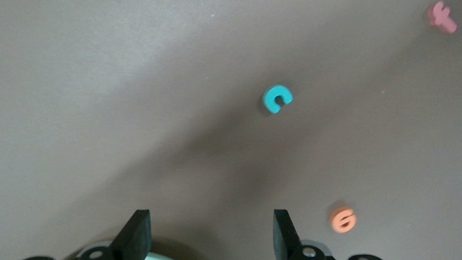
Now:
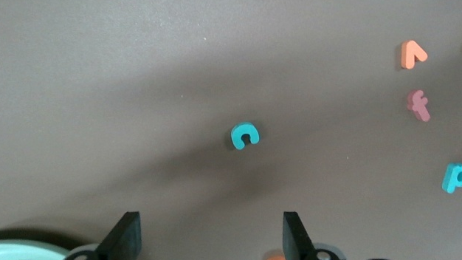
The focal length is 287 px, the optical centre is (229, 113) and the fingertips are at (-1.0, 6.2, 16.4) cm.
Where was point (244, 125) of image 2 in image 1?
[274, 88]
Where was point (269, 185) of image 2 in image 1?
[313, 141]
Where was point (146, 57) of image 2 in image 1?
[163, 51]
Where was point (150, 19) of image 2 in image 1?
[156, 12]
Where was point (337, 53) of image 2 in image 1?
out of view
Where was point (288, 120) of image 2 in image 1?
[315, 71]
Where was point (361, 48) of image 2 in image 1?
out of view
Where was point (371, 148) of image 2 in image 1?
[404, 76]
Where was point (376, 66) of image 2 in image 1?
out of view
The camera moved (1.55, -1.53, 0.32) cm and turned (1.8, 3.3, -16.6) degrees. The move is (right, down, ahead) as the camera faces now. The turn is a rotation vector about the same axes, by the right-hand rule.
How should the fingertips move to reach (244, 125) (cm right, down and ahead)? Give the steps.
Same point in image 1: (274, 88)
Lens distortion: small
Without the rotation = (274, 88) rotated by (-1.8, -3.3, 16.6) degrees = (261, 108)
Shift in x = 261 - 244 = 17 px
Pixels from centre = 261 - 229 = 32 px
Depth = (focal length * move right - pixels from centre * move ahead) / shift = (287 * 1.55 - 32 * 0.32) / 17 = (444.85 - 10.24) / 17 = 434.61 / 17 = 25.6 cm
Right of the camera = (x - centre x) * depth / focal length = (244 - 229) * 25.6 / 287 = 1.3 cm
Down from the camera = (y - centre y) * depth / focal length = (125 - 113) * 25.6 / 287 = 1.1 cm
From the fingertips = (right, down, depth) - fingertips = (1.3, 1.1, 25.6) - (-1.0, 6.2, 16.4) = (2.3, -5.1, 9.2) cm
Is that point where the fingertips would close? no
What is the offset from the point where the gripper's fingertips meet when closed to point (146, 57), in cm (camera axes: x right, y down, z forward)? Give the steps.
Same point in image 1: (163, 51)
Lens distortion: small
Without the rotation = (163, 51) rotated by (-1.8, -3.3, 16.6) degrees = (166, 41)
Shift in x = 166 - 146 = 20 px
Pixels from centre = 166 - 229 = -63 px
Depth = (focal length * move right - pixels from centre * move ahead) / shift = (287 * 1.55 - (-63) * 0.32) / 20 = (444.85 - (-20.16)) / 20 = 465.01 / 20 = 23.3 cm
Right of the camera = (x - centre x) * depth / focal length = (146 - 229) * 23.3 / 287 = -6.7 cm
Down from the camera = (y - centre y) * depth / focal length = (57 - 113) * 23.3 / 287 = -4.5 cm
From the fingertips = (right, down, depth) - fingertips = (-6.7, -4.5, 23.3) - (-1.0, 6.2, 16.4) = (-5.7, -10.7, 6.9) cm
Is that point where the fingertips would close? no
